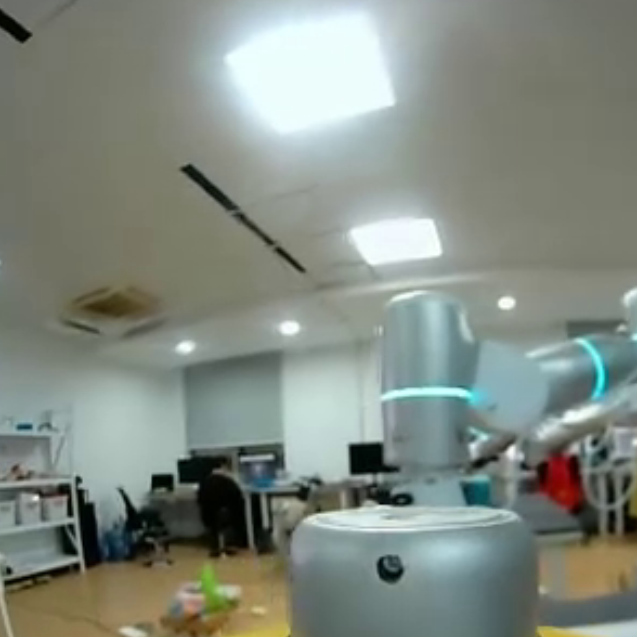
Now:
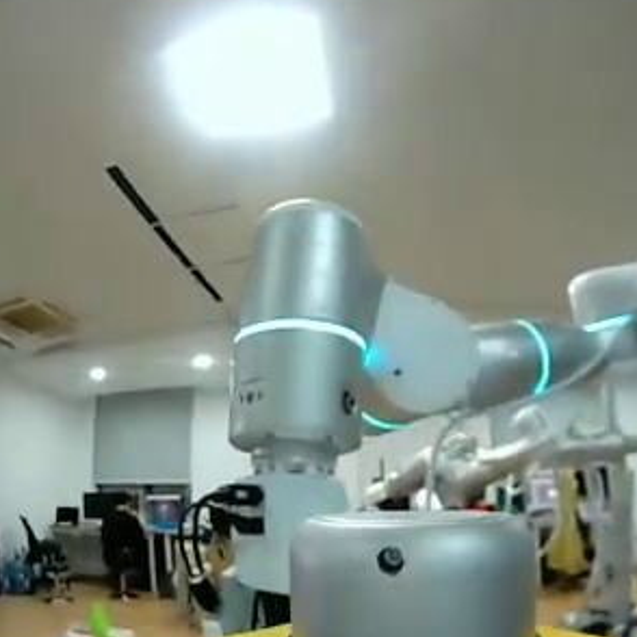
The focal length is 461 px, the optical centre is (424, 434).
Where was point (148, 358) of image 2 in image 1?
[235, 328]
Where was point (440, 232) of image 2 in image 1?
[512, 198]
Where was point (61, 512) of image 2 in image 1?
[156, 480]
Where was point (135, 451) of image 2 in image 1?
[227, 415]
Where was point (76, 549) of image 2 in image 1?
[173, 514]
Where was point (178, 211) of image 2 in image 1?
[256, 197]
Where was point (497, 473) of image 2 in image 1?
[576, 434]
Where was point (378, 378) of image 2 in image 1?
[480, 413]
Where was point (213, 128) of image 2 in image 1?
[282, 124]
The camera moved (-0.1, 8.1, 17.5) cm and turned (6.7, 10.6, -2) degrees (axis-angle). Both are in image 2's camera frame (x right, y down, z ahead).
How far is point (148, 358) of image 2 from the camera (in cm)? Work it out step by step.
Same point in image 1: (235, 328)
Lens distortion: too large to triangulate
Estimated depth ≈ 404.6 cm
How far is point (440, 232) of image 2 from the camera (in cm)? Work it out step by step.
Same point in image 1: (512, 198)
Lens distortion: too large to triangulate
Estimated depth ≈ 272.1 cm
